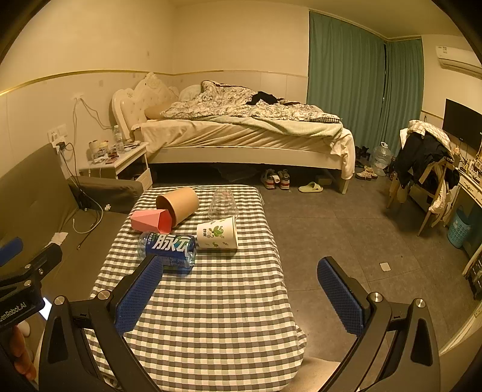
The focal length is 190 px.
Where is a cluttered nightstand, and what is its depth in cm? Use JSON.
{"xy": [119, 170], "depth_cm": 101.7}
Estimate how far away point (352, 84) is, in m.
2.301
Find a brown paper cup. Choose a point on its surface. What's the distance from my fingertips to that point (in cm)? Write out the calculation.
Where the fingertips would meet: at (242, 253), depth: about 12.9 cm
Brown paper cup: at (181, 202), depth: about 43.7 cm
Ahead = object depth - fingertip depth = 43.7 - 12.9 = 30.8 cm
Right of the fingertips: about -14.6 cm
Down from the fingertips: about -3.7 cm
Total distance = sqrt(ahead^2 + right^2 + down^2) = sqrt(30.8^2 + (-14.6)^2 + (-3.7)^2) = 34.3 cm
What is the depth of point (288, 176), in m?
1.637
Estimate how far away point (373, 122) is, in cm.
257.8
